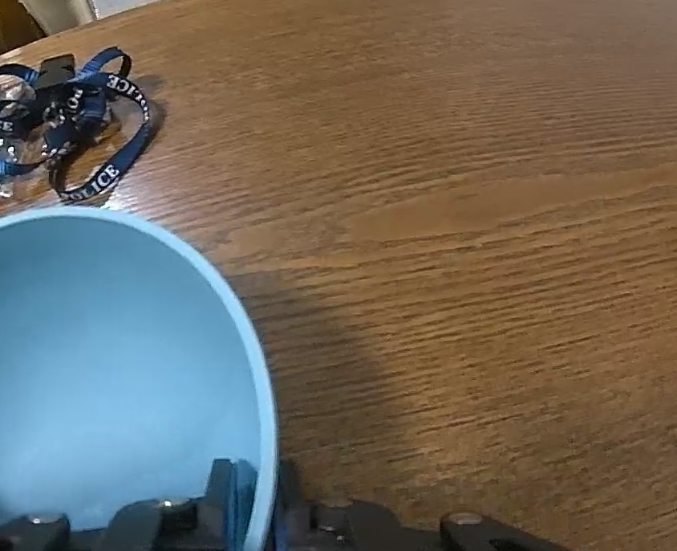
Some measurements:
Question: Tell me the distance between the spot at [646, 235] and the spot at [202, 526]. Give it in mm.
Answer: 218 mm

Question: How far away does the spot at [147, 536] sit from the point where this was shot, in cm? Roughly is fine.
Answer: 8 cm

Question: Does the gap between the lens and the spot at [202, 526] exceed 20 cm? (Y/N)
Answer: N

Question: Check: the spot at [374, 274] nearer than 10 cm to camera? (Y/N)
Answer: N

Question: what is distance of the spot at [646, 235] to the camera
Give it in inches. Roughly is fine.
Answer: 9 in

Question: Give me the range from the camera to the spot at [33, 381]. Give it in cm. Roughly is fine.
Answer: 17 cm

